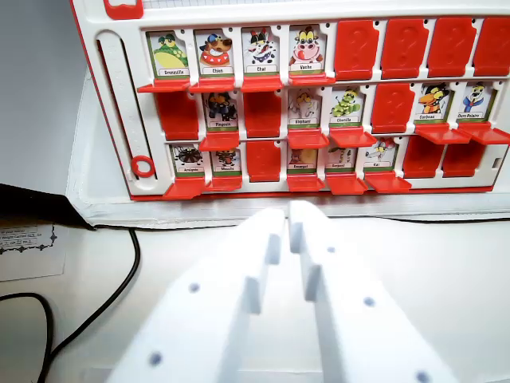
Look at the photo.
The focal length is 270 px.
> How wide is the red board at pixel [406, 33], so I know how far to open the claw (millimetres)? Reply in plain English.
Approximately 28 mm.
